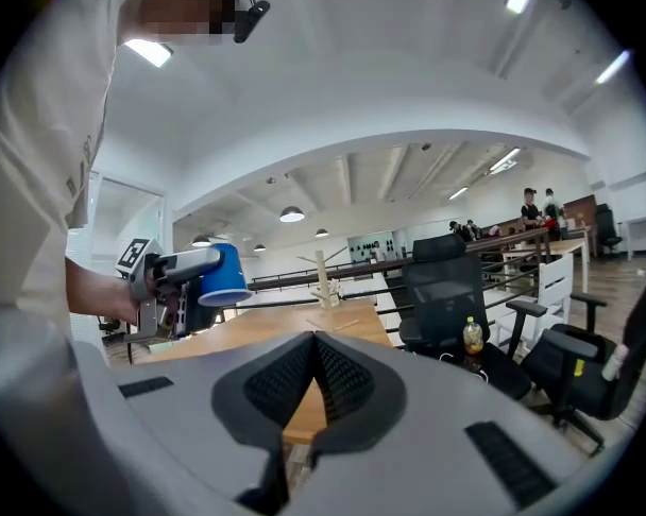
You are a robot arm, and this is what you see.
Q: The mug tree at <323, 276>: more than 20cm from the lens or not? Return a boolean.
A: true
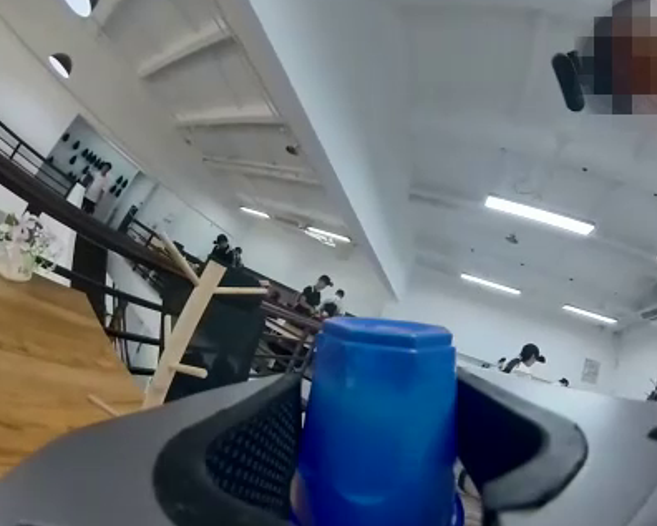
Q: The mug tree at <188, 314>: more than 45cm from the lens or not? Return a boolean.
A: false
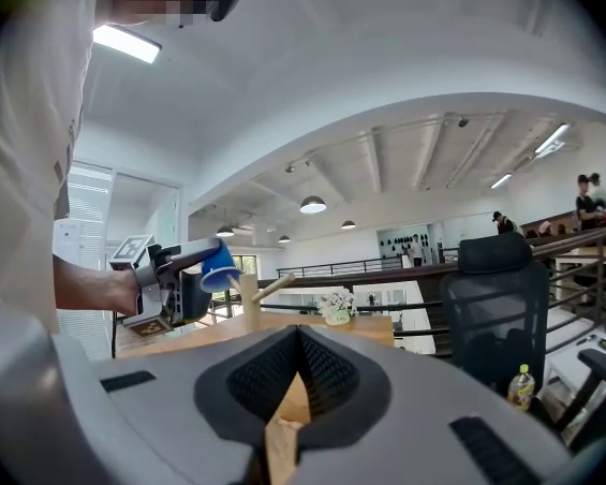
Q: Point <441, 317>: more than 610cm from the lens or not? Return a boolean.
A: false
